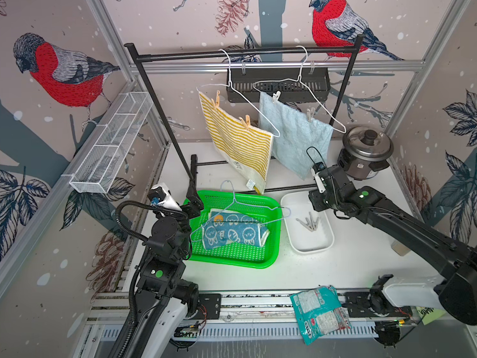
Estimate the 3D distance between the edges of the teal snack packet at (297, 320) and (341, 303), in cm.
14.9
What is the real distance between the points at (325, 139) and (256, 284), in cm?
54.8
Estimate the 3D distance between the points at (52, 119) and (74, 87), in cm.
13.4
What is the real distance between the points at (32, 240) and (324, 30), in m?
1.078
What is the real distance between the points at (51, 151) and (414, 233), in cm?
92.2
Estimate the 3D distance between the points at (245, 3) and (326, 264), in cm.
97.3
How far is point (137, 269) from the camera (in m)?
0.536
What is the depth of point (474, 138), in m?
0.712
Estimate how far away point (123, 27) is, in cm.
85.4
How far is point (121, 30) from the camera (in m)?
0.858
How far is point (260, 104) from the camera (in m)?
0.902
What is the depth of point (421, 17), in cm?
83.3
